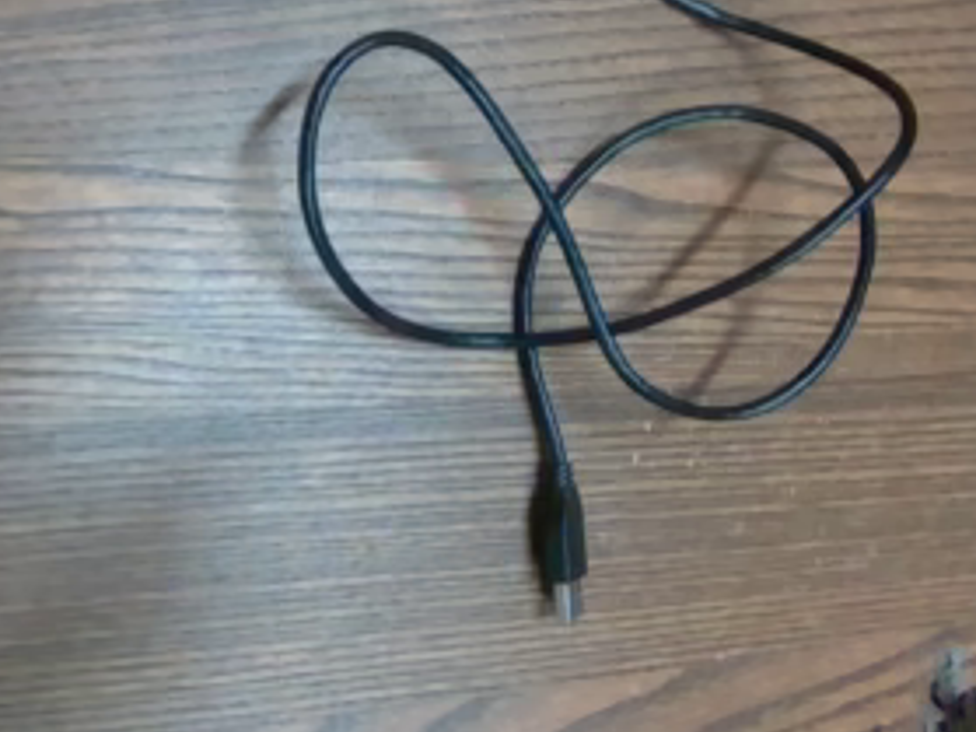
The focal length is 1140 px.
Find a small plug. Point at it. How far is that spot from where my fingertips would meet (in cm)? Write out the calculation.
Where the fingertips would meet: pixel (384, 730), depth ≈ 9.5 cm
Small plug: pixel (557, 513), depth ≈ 35.3 cm
Forward = object depth − fingertip depth = 35.3 − 9.5 = 25.8 cm
Right of the fingertips ≈ 5.1 cm
Down from the fingertips ≈ 2.4 cm
Total distance = √(forward² + right² + down²) = √(25.8² + 5.1² + 2.4²) = 26.4 cm
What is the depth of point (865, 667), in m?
0.392
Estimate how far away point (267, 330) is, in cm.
33.4
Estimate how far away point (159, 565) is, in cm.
32.2
